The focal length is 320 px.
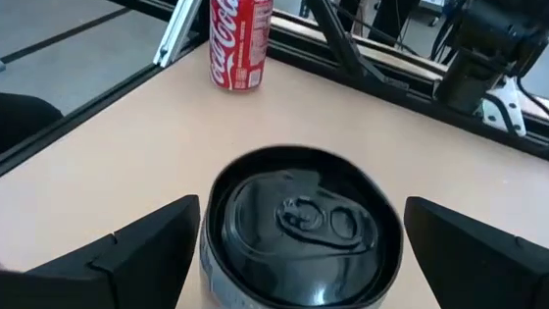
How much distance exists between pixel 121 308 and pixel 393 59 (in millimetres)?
516

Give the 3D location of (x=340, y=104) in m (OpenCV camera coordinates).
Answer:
(0.085, -0.065, 0.410)

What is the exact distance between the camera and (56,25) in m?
1.951

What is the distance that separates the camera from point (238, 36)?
0.335 meters

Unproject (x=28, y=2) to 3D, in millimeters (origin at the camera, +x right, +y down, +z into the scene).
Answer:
(-1653, -1023, 2111)

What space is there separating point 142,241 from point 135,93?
1.098 ft

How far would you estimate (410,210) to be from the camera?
10.4cm

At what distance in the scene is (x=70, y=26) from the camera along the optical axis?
6.454 feet

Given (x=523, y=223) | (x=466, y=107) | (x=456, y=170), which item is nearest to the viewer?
(x=523, y=223)

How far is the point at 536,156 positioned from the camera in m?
0.392

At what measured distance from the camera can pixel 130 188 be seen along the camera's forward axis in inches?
10.66

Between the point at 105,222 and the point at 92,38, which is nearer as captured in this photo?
the point at 105,222

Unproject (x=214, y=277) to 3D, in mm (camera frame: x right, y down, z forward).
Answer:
(-17, 34, 87)

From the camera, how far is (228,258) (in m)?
0.088

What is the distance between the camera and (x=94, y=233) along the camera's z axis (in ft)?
0.779

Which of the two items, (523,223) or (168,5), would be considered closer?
(523,223)

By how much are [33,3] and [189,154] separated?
2576 mm

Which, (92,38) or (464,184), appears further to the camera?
(92,38)

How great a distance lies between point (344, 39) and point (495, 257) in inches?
15.22

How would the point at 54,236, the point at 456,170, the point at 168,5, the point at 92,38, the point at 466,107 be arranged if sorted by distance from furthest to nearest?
the point at 92,38
the point at 168,5
the point at 466,107
the point at 456,170
the point at 54,236

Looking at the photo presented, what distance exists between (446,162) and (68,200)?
1.243 ft

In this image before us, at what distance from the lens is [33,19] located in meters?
1.963

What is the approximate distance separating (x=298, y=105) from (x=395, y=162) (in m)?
0.133
